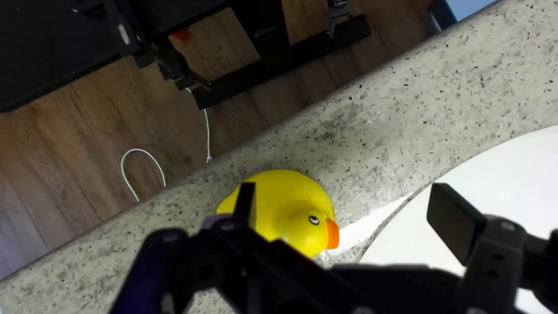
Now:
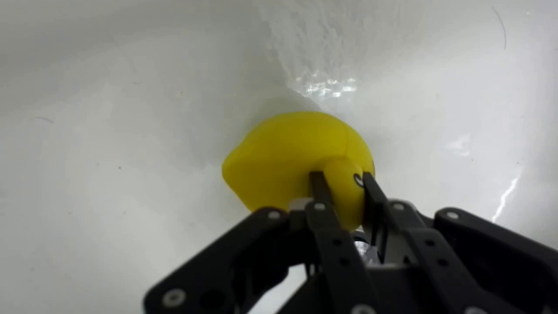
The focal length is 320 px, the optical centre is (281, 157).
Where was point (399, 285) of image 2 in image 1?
on the gripper
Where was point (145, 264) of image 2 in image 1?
out of view
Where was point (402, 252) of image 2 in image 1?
on the gripper
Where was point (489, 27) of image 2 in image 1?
out of view
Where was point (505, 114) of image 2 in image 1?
out of view
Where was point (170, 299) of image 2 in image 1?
on the gripper
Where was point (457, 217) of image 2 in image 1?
on the gripper
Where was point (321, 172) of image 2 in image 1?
moved
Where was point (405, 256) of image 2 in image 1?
on the gripper
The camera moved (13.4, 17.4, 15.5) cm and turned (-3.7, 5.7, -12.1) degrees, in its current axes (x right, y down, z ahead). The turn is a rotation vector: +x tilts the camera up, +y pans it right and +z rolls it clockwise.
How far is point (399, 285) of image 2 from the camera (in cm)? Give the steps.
Same point in image 1: it moves with the camera, so can't triangulate
Estimated depth ≈ 8.8 cm
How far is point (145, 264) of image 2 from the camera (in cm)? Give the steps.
Same point in image 1: out of view, so can't triangulate
Estimated depth ≈ 24.6 cm
